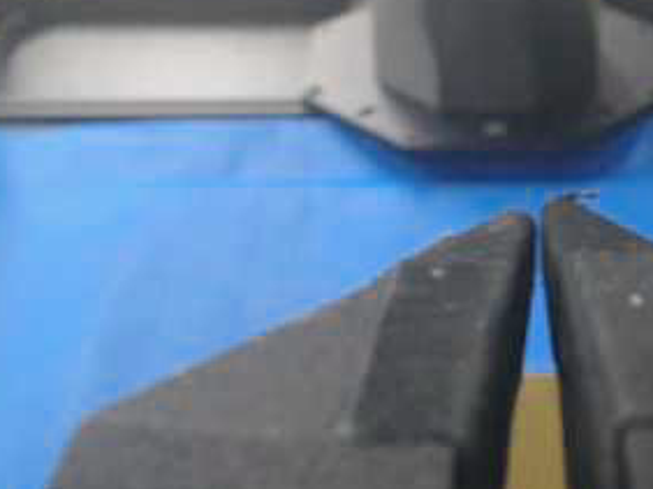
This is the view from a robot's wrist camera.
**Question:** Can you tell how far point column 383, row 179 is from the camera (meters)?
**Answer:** 0.75 m

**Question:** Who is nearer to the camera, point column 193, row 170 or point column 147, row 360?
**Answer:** point column 147, row 360

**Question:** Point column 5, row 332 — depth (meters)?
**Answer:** 0.66 m

